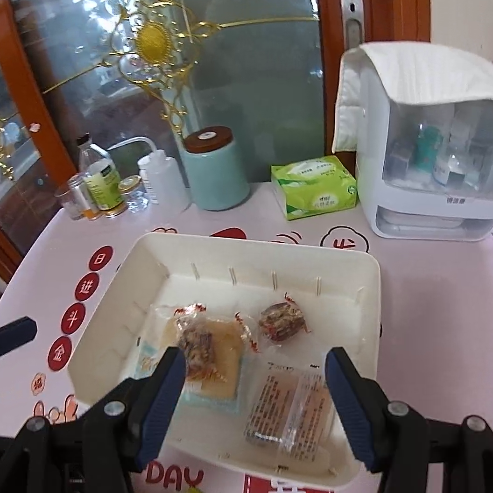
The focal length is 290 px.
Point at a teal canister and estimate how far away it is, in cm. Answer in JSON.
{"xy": [214, 168], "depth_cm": 45.5}
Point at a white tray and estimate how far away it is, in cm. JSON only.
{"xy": [100, 330], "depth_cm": 31.2}
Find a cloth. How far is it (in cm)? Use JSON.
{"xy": [452, 74], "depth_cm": 20.6}
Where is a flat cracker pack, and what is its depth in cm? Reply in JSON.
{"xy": [228, 367], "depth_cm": 30.8}
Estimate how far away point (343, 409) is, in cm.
9.2
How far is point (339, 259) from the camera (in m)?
0.321
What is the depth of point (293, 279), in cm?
36.9
